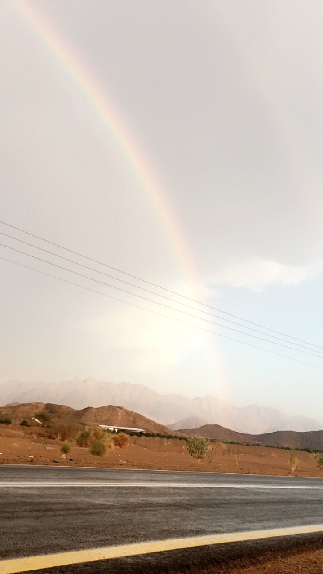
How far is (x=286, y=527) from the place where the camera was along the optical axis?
8.23m

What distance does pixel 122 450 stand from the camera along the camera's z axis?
37441mm

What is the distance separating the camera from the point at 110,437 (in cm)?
3629

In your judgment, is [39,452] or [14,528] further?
[39,452]

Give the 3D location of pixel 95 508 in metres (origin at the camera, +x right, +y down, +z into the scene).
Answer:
(-0.97, 3.31, 7.83)

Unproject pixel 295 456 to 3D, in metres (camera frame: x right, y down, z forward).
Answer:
(10.97, 14.17, 42.67)

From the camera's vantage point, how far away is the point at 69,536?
5746mm

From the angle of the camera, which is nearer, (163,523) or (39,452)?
(163,523)

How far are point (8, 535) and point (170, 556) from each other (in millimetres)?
1680

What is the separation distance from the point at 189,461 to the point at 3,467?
69.2ft

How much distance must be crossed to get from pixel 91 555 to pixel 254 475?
20.5 m

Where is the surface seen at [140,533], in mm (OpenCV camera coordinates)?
(-238, 2977, 6314)

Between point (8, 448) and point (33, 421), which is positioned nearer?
point (8, 448)

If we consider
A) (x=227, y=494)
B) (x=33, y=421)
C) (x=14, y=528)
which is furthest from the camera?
(x=33, y=421)

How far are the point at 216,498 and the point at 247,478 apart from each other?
10.3 m

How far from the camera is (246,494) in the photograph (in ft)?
41.6

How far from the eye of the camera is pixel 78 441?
117ft

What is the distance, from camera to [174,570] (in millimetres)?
4965

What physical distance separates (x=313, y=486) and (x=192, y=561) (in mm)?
14877

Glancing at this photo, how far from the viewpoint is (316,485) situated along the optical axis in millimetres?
19615

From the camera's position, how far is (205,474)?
821 inches

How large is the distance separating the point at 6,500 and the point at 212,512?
3.35m

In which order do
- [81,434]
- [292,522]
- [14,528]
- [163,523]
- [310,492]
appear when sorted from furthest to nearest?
[81,434], [310,492], [292,522], [163,523], [14,528]
